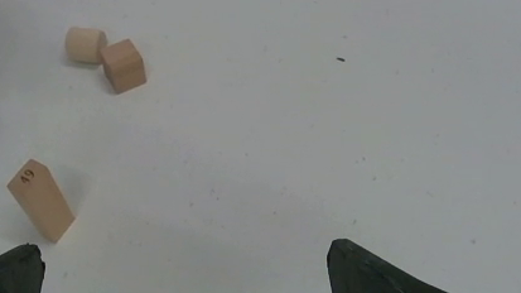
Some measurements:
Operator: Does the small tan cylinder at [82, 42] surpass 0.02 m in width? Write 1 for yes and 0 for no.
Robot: 1
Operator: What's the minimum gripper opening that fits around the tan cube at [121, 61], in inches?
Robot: It measures about 1.3 in.
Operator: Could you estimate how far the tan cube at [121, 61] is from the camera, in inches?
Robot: Roughly 16.8 in.
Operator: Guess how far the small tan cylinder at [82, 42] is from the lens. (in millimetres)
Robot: 446 mm, roughly.
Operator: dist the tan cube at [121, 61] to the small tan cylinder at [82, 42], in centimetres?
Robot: They're about 4.9 cm apart.
